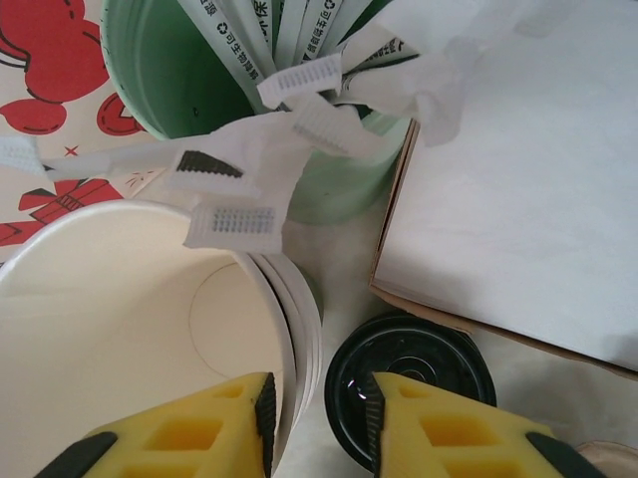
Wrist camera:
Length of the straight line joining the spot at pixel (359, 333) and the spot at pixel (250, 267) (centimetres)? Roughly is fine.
13 centimetres
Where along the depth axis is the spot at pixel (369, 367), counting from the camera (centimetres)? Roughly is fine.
22 centimetres
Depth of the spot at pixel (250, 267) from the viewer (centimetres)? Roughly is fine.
10 centimetres
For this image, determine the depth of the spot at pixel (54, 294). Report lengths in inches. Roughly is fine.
5 inches
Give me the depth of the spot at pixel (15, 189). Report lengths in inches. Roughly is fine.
8 inches
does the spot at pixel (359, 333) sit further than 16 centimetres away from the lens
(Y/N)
Y
